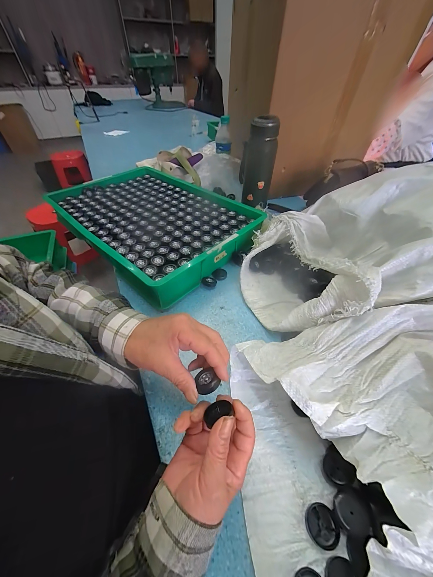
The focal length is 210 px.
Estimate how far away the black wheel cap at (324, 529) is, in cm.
21.7
